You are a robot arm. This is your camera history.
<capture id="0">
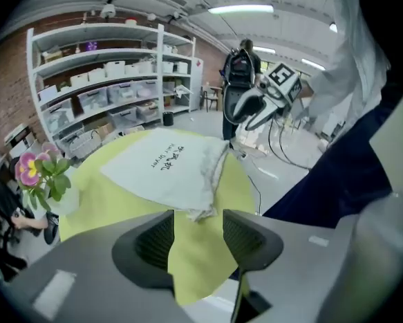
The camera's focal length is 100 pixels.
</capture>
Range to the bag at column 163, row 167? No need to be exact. 24 cm
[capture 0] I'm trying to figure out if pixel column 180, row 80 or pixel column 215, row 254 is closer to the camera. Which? Pixel column 215, row 254
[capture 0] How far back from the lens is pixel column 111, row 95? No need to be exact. 106 cm
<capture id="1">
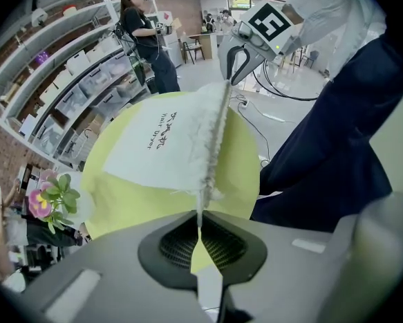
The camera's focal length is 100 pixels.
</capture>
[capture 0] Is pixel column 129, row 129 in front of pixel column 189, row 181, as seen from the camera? Nope
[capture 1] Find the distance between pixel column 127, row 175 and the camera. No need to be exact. 20 cm
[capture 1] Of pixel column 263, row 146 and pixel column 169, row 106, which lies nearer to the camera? Pixel column 169, row 106
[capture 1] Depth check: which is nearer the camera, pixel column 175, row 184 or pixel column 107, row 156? Pixel column 175, row 184
